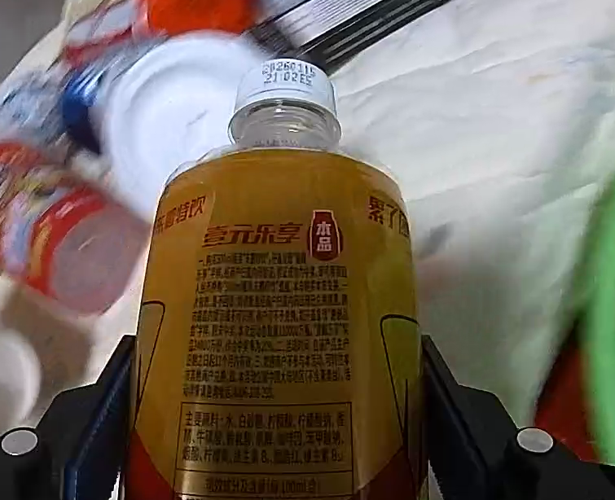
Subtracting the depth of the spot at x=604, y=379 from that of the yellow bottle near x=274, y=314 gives -3.3 inches.
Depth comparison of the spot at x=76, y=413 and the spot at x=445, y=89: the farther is the spot at x=445, y=89.
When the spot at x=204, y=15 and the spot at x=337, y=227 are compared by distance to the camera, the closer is the spot at x=337, y=227.
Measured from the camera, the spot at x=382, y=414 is 3.4 inches away.
